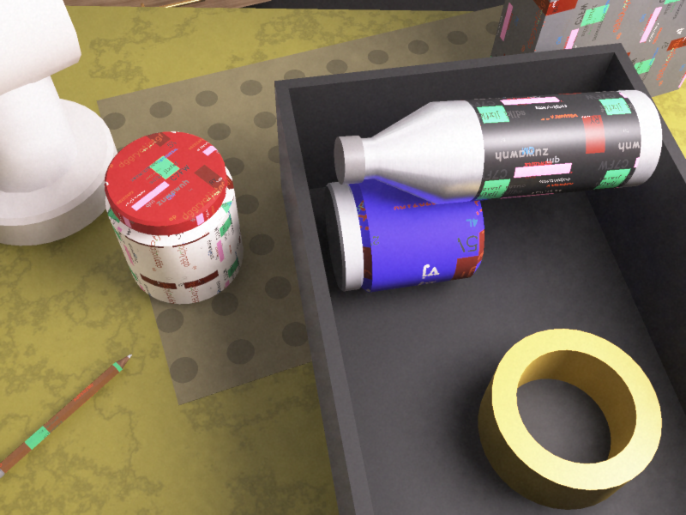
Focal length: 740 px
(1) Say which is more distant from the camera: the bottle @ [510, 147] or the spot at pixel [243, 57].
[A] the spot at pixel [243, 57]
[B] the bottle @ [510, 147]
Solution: [A]
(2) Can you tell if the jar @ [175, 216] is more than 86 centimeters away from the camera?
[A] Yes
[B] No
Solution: [B]
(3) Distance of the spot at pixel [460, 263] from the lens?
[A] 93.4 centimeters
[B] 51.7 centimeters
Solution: [B]
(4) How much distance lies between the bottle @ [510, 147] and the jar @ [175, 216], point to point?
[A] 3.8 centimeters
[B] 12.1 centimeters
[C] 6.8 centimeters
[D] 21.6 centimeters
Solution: [D]
